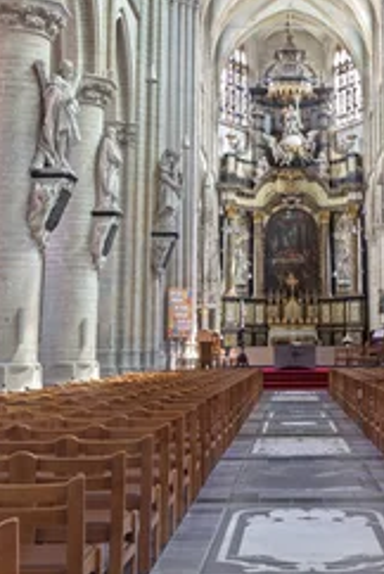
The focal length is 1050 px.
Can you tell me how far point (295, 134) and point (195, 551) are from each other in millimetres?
47525

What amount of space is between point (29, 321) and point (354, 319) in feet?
118

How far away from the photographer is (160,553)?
6.64m

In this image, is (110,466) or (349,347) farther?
(349,347)

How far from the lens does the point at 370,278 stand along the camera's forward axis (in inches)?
1891

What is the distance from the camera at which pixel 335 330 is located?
163 feet

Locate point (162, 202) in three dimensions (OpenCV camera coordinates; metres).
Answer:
(-0.75, -2.15, 26.85)

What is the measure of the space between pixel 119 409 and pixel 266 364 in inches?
1424

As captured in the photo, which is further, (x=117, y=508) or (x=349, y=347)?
(x=349, y=347)

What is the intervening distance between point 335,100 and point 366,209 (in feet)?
27.3

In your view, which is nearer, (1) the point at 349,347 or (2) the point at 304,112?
(1) the point at 349,347

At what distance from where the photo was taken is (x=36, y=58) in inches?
599

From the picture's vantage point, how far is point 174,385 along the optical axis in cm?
1414

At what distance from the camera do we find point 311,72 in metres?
55.5

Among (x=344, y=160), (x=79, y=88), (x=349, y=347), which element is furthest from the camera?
(x=344, y=160)

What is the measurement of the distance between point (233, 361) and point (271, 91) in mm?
19053

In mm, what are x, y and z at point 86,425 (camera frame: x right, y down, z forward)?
(-646, 848, 6801)

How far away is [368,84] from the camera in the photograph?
160ft

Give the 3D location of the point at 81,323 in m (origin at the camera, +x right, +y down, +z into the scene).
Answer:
(-1.93, 0.62, 19.08)

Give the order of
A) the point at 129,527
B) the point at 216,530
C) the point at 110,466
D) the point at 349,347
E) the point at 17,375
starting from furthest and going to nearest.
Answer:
the point at 349,347
the point at 17,375
the point at 216,530
the point at 129,527
the point at 110,466

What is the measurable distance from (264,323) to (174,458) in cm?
4235

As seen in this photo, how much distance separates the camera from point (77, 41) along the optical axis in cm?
1989

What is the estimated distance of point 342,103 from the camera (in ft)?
182
